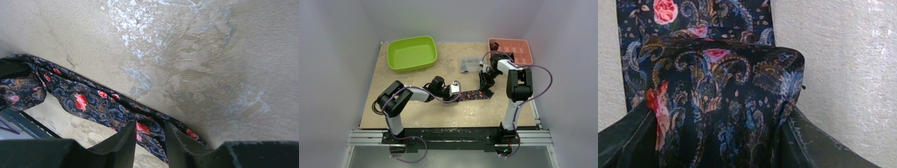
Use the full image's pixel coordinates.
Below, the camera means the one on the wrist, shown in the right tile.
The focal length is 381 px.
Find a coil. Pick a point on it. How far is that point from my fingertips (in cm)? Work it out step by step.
Where the fingertips would meet: pixel (722, 97), depth ≈ 14.8 cm
Coil: pixel (720, 121), depth ≈ 11.0 cm
Forward = object depth − fingertip depth = 11.0 − 14.8 = -3.8 cm
Right of the fingertips ≈ 0.1 cm
Down from the fingertips ≈ 0.1 cm
Straight-line distance = √(forward² + right² + down²) = √((-3.8)² + 0.1² + 0.1²) = 3.8 cm
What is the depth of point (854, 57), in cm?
16.4
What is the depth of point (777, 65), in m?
0.115
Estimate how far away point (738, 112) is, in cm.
11.0
